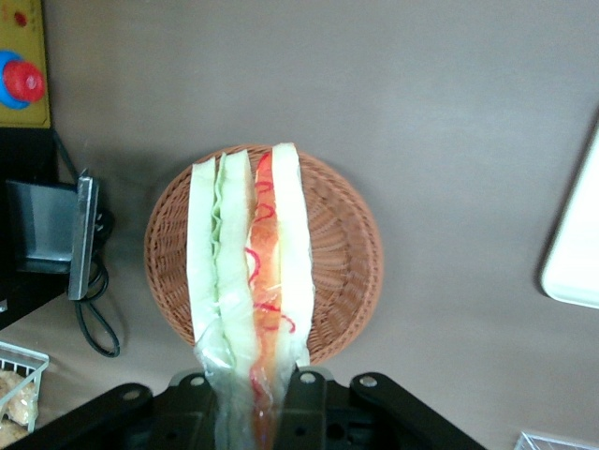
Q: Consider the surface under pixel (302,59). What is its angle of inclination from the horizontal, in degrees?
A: 0°.
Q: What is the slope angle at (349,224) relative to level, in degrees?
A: 61°.
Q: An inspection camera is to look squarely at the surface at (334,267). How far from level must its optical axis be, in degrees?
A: 88°.
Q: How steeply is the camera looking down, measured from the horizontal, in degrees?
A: 75°.
